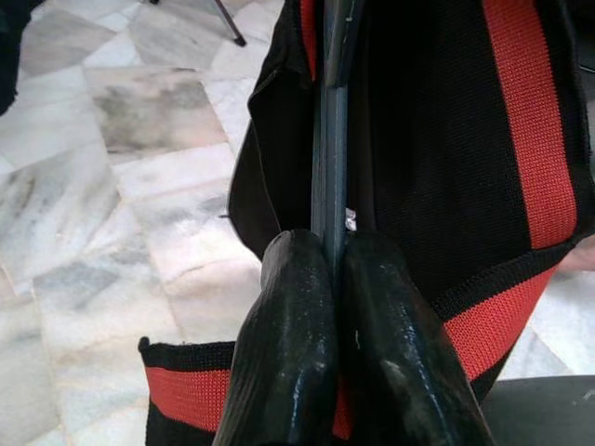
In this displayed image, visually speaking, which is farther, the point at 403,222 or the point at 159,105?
the point at 159,105

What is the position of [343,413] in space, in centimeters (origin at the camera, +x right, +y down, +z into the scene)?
(0.8, 3.3, 6.5)

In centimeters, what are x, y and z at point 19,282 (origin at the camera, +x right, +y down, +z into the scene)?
(-65.9, 14.4, 87.3)

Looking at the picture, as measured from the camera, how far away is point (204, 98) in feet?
3.67

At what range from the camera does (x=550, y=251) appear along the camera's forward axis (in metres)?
0.10

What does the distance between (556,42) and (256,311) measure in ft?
0.32

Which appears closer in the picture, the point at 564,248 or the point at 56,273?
the point at 564,248

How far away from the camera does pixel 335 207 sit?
0.09 metres

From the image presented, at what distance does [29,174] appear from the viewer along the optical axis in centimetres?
99.0

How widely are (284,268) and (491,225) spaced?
2.59 inches

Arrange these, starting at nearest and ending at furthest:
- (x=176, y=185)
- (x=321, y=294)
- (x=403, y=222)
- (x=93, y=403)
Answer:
1. (x=321, y=294)
2. (x=403, y=222)
3. (x=93, y=403)
4. (x=176, y=185)

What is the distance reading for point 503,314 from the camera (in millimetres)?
90

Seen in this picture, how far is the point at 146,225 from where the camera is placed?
941mm

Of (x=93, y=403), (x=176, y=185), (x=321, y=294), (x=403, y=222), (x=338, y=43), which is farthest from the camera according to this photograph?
(x=176, y=185)

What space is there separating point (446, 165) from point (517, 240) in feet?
0.09

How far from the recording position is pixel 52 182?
98.1cm

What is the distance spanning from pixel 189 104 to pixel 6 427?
2.889 ft

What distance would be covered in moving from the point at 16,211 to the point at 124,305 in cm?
39.5

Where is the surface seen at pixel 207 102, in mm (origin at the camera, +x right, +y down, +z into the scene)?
(-275, -355, 1111)

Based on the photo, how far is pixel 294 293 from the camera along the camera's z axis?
63mm

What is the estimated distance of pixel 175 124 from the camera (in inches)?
42.25

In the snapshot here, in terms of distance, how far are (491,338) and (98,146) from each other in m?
1.15

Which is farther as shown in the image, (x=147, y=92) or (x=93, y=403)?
(x=147, y=92)
